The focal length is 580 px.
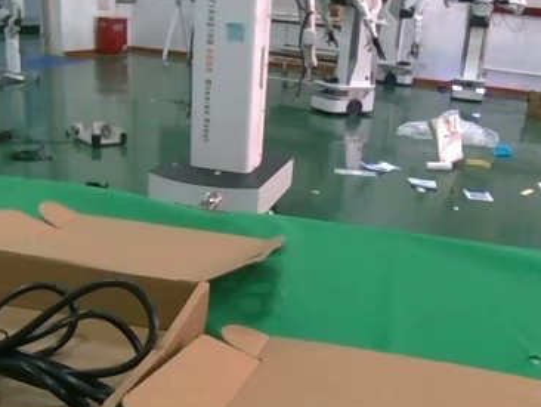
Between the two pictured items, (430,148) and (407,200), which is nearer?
(407,200)

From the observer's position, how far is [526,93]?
6.349m

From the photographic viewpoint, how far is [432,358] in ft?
1.616

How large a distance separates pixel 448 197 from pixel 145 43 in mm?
4998

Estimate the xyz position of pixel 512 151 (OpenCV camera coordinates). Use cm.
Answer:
(202.0, -43.5, 467.2)

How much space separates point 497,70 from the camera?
644.0cm

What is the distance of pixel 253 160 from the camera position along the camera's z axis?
2.714m

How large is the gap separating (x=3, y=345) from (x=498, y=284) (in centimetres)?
49.5

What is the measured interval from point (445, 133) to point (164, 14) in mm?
4290

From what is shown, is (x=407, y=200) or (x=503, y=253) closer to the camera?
(x=503, y=253)

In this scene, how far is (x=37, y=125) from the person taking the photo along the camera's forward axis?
438.5 cm

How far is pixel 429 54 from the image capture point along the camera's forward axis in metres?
6.560

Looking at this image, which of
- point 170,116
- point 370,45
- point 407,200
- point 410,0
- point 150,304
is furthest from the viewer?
point 410,0

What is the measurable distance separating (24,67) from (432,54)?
175.34 inches

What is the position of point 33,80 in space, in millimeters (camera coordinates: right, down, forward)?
(-2312, -1203, 5949)

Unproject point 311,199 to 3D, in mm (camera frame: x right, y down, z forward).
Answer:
(235, -25, 3288)

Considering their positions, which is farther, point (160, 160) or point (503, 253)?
point (160, 160)

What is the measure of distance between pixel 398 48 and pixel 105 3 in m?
3.441

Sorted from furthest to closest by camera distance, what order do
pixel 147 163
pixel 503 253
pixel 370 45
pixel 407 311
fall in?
pixel 370 45 > pixel 147 163 > pixel 503 253 > pixel 407 311

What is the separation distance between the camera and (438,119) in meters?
4.138

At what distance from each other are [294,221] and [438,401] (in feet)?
1.347

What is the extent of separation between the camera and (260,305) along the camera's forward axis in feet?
1.866

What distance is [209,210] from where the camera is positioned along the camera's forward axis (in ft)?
2.628
